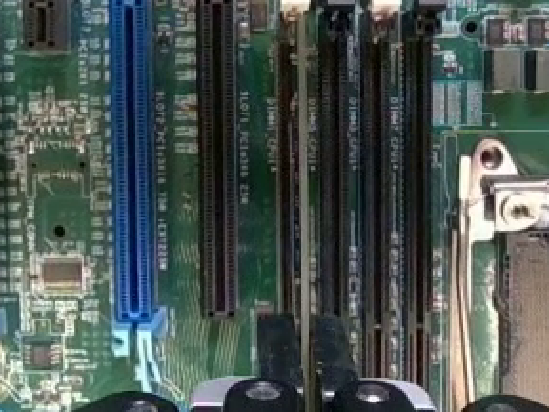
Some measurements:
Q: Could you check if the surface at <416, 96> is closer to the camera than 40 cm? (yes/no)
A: yes
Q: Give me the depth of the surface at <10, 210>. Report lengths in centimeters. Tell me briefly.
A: Somewhere near 18.3 cm.
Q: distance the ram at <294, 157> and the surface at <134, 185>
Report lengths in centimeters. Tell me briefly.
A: ~3.9 cm
